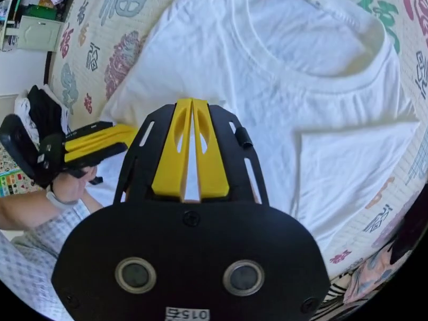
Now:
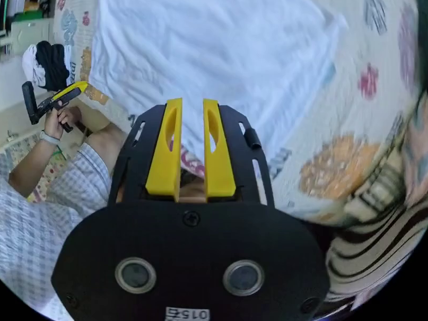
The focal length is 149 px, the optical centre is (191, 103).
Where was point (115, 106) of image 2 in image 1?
hidden
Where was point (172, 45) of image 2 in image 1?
hidden
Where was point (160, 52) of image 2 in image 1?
hidden
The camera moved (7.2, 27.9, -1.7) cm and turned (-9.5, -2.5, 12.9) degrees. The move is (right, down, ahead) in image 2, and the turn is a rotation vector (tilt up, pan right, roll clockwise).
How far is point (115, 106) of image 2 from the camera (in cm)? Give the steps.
In image 1: hidden, so can't triangulate
Estimated depth ≈ 38.6 cm
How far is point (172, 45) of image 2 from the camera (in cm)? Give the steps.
In image 1: hidden, so can't triangulate
Estimated depth ≈ 25.3 cm
